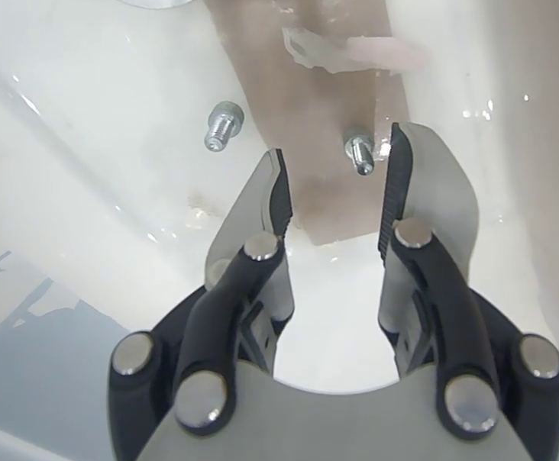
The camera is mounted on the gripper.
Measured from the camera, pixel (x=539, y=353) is 68 mm away.
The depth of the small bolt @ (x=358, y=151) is 139 mm.
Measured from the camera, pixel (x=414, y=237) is 87 mm away.
